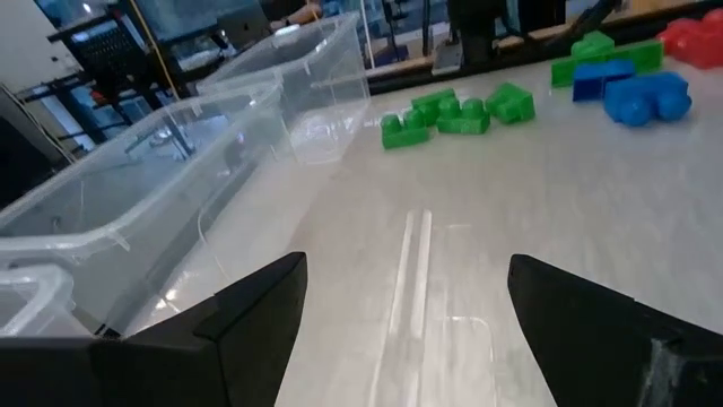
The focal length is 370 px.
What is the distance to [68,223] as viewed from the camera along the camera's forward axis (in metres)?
0.34

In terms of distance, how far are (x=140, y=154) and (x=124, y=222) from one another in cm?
23.6

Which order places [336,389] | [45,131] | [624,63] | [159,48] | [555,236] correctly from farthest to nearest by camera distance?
[45,131] > [159,48] > [624,63] > [555,236] > [336,389]

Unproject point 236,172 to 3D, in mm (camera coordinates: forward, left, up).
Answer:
(322, 113, 31)

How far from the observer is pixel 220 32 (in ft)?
8.60

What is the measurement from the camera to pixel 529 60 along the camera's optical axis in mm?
592

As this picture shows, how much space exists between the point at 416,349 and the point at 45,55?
429.6 cm

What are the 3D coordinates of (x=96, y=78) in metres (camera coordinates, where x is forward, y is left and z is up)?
(2.282, 1.693, 0.811)

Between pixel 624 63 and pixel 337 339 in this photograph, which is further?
pixel 624 63

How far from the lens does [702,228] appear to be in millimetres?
267

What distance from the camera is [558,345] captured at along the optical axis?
8.2 cm

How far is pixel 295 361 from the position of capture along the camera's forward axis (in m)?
0.28

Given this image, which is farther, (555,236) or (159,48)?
(159,48)

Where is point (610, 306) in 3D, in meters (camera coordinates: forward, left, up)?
(0.070, -0.048, -0.019)

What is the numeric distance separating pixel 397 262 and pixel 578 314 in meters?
0.26

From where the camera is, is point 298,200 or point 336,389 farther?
point 298,200

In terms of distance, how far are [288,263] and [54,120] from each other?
487.4cm

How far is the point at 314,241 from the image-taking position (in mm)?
392

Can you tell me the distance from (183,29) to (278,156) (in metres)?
3.70

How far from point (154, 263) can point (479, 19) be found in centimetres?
58.7

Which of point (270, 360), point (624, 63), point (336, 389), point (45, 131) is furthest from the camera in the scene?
point (45, 131)

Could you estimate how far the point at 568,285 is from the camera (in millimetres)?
80

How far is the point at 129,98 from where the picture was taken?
2347 millimetres
